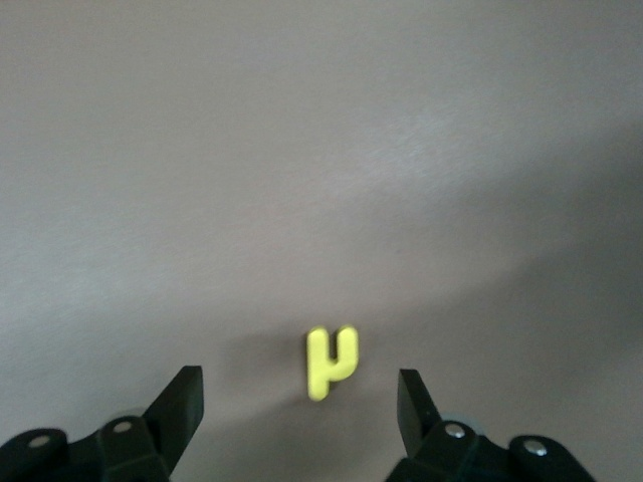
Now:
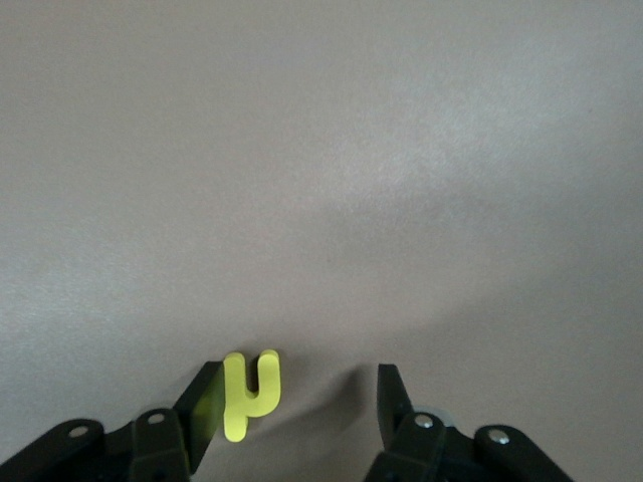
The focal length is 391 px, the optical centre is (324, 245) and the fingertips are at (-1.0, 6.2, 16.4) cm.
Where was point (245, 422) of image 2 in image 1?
[327, 385]
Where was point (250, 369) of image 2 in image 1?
[331, 340]
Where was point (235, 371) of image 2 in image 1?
[318, 342]
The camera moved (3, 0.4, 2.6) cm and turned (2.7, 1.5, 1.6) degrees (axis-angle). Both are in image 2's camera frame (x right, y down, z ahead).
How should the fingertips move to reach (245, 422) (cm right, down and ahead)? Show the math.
In image 1: (327, 385)
Lens distortion: small
Without the rotation = (327, 385) rotated by (-2.7, -1.5, -1.6) degrees = (321, 406)
Parallax in x = 321 - 245 = 76 px
Pixels from centre = 321 - 324 = -3 px
Depth = (focal length * move right - pixels from centre * move ahead) / parallax = (391 * 3 - (-3) * 2.6) / 76 = (1173 - (-7.8)) / 76 = 1180.8 / 76 = 15.5 cm
Right of the camera = (x - centre x) * depth / focal length = (245 - 324) * 15.5 / 391 = -3.1 cm
Down from the camera = (y - centre y) * depth / focal length = (422 - 245) * 15.5 / 391 = 7.0 cm
Offset = (right, down, depth) - fingertips = (-3.1, 7.0, 15.5) - (-1.0, 6.2, 16.4) = (-2.1, 0.8, -0.9) cm
Between the fingers? maybe
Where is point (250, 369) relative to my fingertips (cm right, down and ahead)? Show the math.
In image 1: (331, 340)
Lens distortion: small
Without the rotation = (331, 340) rotated by (-2.7, -1.5, -1.6) degrees = (324, 360)
Parallax in x = 324 - 250 = 74 px
Pixels from centre = 324 - 324 = 0 px
Depth = (focal length * move right - pixels from centre * move ahead) / parallax = (391 * 3 - 0 * 2.6) / 74 = (1173 - 0) / 74 = 1173 / 74 = 15.9 cm
Right of the camera = (x - centre x) * depth / focal length = (250 - 324) * 15.9 / 391 = -3.0 cm
Down from the camera = (y - centre y) * depth / focal length = (369 - 245) * 15.9 / 391 = 5.0 cm
Offset = (right, down, depth) - fingertips = (-3.0, 5.0, 15.9) - (-1.0, 6.2, 16.4) = (-2.0, -1.2, -0.5) cm
Between the fingers? maybe
